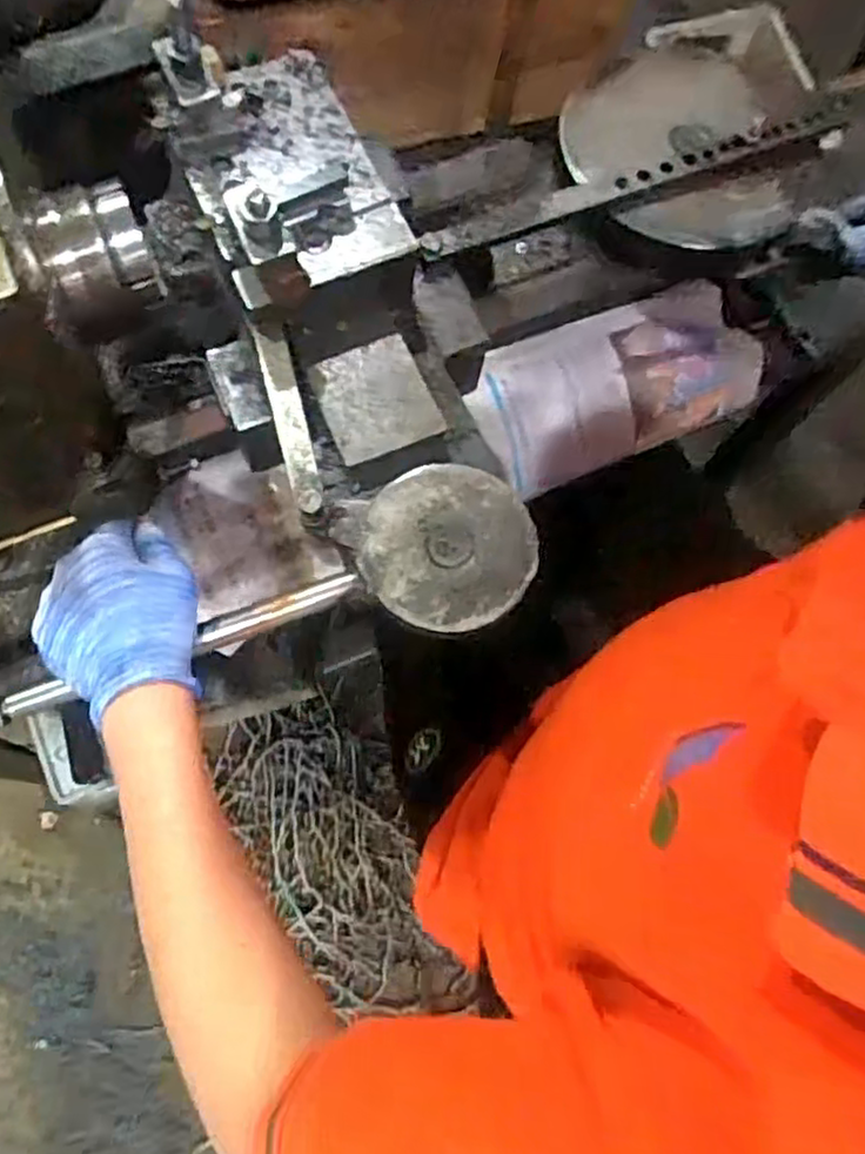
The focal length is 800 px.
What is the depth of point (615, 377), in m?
0.65
